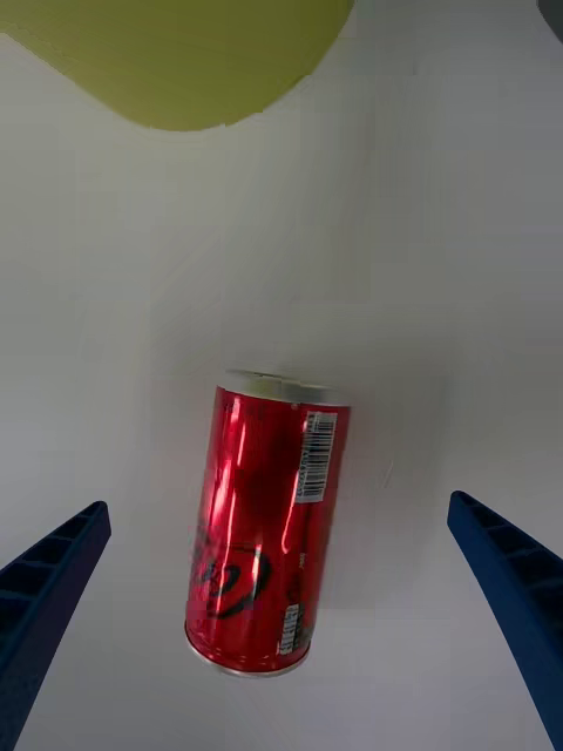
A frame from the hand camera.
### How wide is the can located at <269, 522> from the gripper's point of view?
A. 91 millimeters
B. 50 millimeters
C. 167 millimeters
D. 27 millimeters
B.

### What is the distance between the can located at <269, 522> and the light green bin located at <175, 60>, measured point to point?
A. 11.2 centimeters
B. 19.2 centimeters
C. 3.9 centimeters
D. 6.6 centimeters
B.

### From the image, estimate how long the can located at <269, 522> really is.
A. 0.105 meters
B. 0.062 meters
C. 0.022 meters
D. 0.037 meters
A.

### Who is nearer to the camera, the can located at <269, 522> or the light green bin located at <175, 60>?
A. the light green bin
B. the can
B.

